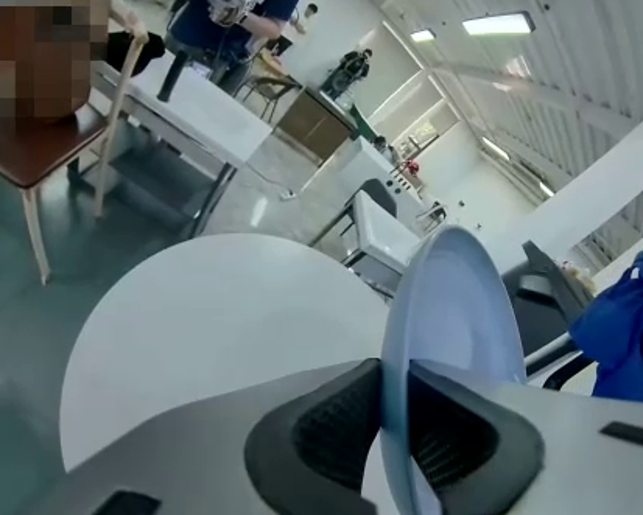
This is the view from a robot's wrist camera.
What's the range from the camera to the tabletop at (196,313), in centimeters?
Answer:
24.6cm
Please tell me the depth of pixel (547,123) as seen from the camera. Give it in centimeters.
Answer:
196.1cm
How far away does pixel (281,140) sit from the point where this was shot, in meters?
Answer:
2.750m
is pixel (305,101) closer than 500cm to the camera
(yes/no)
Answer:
yes
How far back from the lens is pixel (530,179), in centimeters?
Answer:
294.0cm
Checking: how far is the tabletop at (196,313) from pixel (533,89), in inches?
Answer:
139.2in
